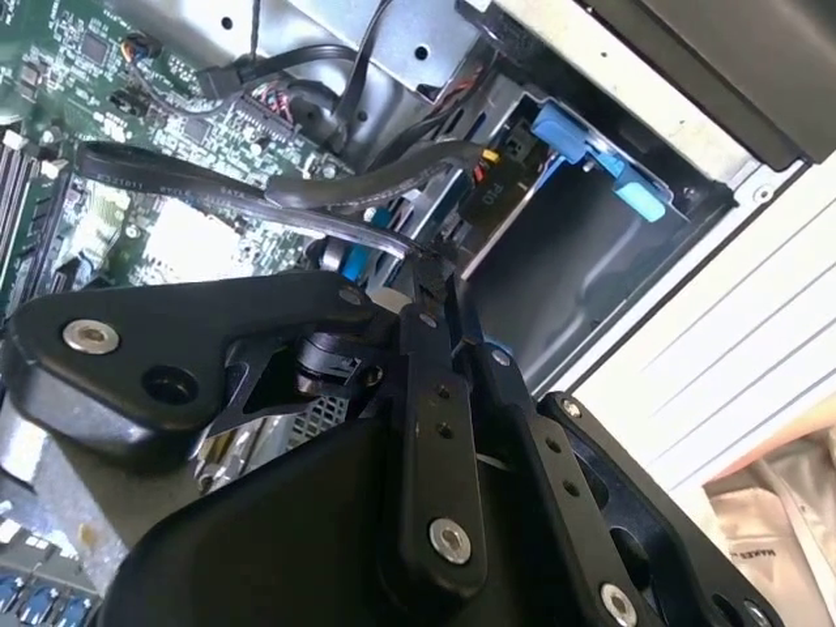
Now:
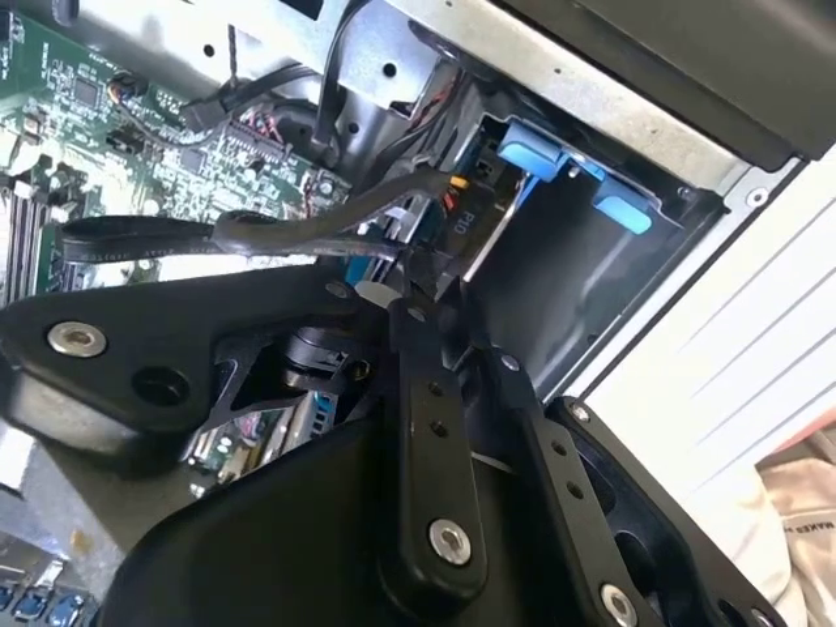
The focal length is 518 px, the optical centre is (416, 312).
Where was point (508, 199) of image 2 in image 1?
[531, 179]
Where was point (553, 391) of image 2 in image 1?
[553, 372]
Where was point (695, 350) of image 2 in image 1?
[662, 366]
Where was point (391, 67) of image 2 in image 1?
[423, 50]
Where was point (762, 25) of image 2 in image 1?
[786, 34]
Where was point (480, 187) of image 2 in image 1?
[511, 160]
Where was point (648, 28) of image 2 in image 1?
[689, 23]
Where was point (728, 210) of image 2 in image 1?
[737, 204]
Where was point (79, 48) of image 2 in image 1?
[93, 3]
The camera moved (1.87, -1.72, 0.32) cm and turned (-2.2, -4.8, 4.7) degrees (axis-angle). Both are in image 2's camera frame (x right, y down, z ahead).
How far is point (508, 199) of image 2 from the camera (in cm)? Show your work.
Same point in image 1: (531, 179)
Lens distortion: small
Corrected for the turn = (531, 179) rotated by (2.2, 4.8, -4.7) degrees = (566, 143)
Shift in x = 566 - 508 = 58 px
Pixels from centre = 566 - 416 = 150 px
Depth = (focal length × move right - pixels from centre × move ahead) / shift = (518 × 1.87 - 150 × 0.32) / 58 = (968.66 - 48) / 58 = 920.66 / 58 = 15.9 cm
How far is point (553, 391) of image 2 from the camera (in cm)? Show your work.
Same point in image 1: (553, 372)
Lens distortion: small
Corrected for the turn = (553, 372) rotated by (2.2, 4.8, -4.7) degrees = (604, 340)
Shift in x = 604 - 553 = 51 px
Pixels from centre = 604 - 416 = 188 px
Depth = (focal length × move right - pixels from centre × move ahead) / shift = (518 × 1.87 - 188 × 0.32) / 51 = (968.66 - 60.16) / 51 = 908.5 / 51 = 17.8 cm
